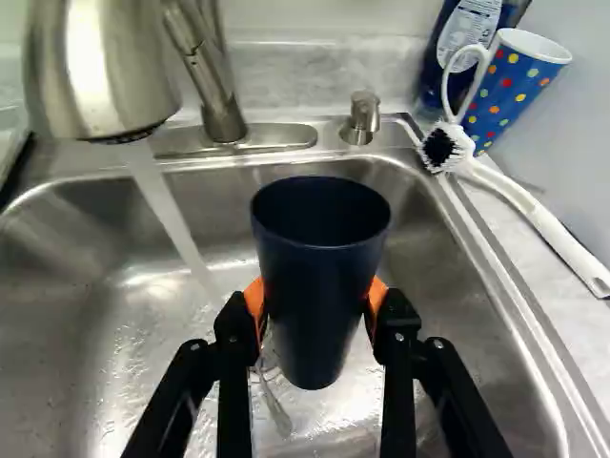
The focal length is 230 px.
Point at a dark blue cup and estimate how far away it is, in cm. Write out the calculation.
Pixel: (318, 226)
Edges: (320, 176), (320, 387)
Size in pixels = 387 - 176 = 211 px
Physical size ≈ 17.5 cm
Depth = focal length * physical size / size in pixels = 230 * 17.5 / 211 = 19.1 cm
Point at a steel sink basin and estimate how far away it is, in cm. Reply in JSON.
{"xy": [102, 302], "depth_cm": 36.2}
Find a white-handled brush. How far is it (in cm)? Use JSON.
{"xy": [445, 152], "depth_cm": 29.7}
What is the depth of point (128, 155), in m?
0.10
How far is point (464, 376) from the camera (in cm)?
10.1
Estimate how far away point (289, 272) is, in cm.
11.6
